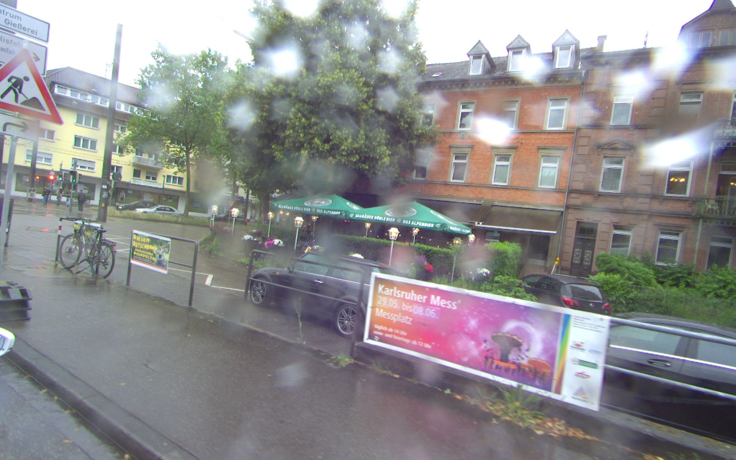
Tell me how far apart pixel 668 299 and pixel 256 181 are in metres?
19.7

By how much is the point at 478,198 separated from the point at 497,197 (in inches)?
45.7

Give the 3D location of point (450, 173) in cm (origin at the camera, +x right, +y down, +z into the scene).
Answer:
(554, -442, 2596)

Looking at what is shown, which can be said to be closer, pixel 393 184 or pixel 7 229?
pixel 7 229

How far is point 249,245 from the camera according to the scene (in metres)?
16.6

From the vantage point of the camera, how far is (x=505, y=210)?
77.6 ft

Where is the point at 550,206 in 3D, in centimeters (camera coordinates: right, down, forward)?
(1093, -195, 2290)

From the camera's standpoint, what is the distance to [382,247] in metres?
20.4

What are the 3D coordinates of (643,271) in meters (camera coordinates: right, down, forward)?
(13.28, 1.48, 18.35)

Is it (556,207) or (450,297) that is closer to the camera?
(450,297)

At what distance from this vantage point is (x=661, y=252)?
20907mm

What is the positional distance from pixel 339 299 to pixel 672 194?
21.6 meters

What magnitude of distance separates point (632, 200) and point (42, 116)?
24.6 m

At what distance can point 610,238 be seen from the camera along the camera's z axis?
69.8ft

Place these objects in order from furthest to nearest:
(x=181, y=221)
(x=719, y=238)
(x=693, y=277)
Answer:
(x=181, y=221) > (x=719, y=238) > (x=693, y=277)

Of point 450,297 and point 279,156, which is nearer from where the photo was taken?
point 450,297

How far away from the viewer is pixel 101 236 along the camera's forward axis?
25.3 ft

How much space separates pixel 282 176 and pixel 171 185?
138 ft

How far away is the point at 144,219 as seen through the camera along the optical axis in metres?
33.7

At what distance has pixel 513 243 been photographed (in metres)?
19.2

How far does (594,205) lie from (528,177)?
3984 millimetres

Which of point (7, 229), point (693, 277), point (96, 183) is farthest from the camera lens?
point (96, 183)

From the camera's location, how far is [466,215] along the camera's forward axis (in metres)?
23.7
